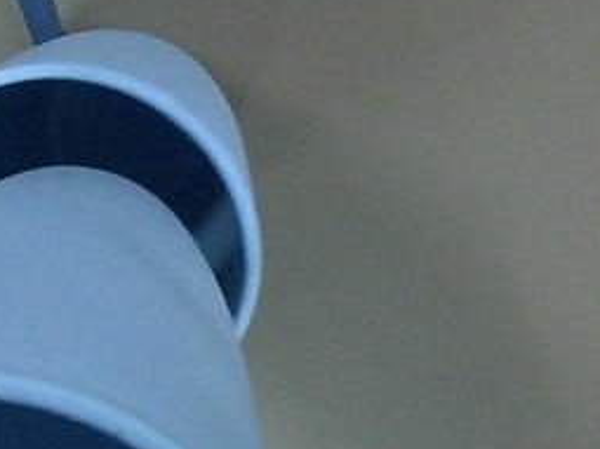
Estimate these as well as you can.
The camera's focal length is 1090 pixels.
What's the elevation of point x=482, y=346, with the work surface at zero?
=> It's 0.0in up.
